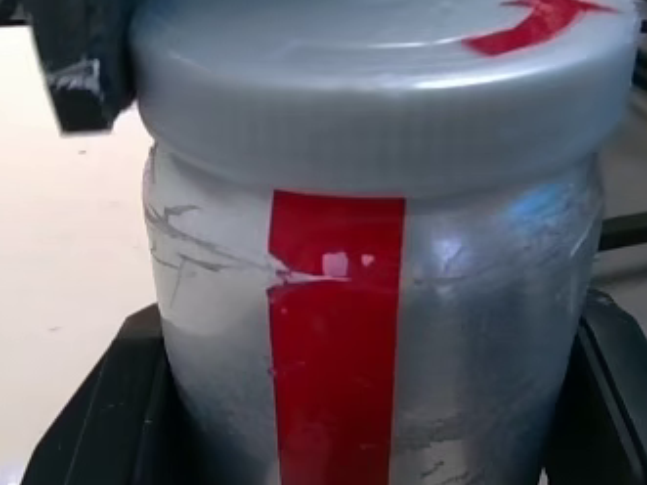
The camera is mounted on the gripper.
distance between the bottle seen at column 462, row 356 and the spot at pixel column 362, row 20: 37 millimeters
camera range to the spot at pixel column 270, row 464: 93 millimeters
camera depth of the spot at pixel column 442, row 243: 76 millimeters
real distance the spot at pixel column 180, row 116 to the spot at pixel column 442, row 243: 29 millimeters
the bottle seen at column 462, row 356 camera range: 83 millimeters
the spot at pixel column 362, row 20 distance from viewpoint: 82 millimeters
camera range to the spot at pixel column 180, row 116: 77 millimeters
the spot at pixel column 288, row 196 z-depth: 76 millimeters
